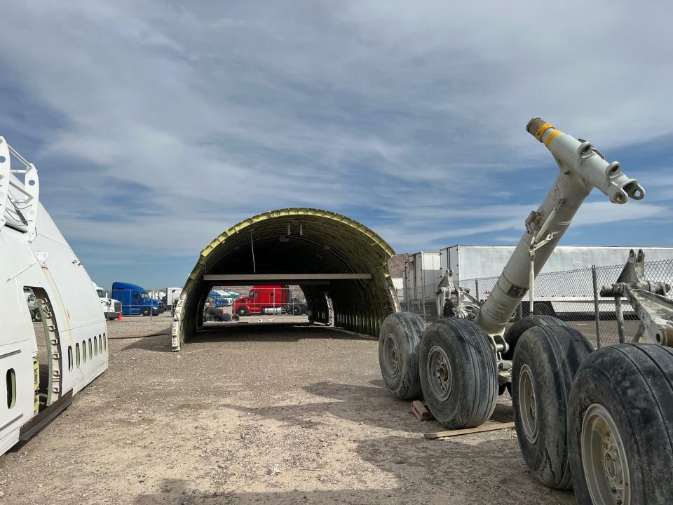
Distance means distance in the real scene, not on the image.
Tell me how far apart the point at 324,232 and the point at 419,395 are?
1237 centimetres

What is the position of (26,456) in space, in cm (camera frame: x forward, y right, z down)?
(550, -343, 225)

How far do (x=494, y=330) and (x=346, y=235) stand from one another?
39.0ft

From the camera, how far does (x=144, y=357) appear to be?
14031mm

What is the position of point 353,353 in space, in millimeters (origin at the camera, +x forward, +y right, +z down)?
(14906, 514, 3012)

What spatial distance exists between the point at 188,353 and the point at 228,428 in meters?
9.13

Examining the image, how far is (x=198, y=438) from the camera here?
6.08m

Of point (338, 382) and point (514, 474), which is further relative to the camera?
point (338, 382)

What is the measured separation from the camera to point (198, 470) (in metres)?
4.95

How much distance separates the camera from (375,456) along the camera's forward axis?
5.33 metres

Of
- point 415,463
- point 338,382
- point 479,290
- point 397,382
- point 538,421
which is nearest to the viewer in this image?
point 538,421

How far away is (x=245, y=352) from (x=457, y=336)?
1045cm

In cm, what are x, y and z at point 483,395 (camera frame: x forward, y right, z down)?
(574, 169, 164)

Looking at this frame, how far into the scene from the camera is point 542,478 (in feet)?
14.1

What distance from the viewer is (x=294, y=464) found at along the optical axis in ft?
16.7

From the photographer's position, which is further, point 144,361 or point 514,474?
point 144,361

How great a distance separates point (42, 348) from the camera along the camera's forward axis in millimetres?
16078

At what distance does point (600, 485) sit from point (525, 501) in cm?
122

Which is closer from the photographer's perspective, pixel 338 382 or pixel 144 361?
pixel 338 382

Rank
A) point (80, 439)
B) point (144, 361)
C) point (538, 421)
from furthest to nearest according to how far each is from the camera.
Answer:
point (144, 361) → point (80, 439) → point (538, 421)

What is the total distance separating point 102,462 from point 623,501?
4864 millimetres

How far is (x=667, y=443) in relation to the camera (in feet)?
8.05

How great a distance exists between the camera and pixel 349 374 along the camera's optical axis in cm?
1088
